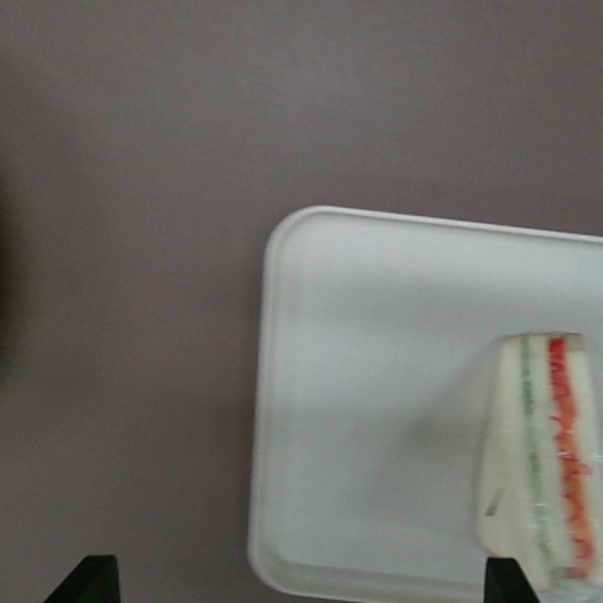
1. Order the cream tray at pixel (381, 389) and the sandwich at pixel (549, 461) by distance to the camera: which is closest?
sandwich
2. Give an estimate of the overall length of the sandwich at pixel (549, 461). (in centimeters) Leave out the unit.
14.9
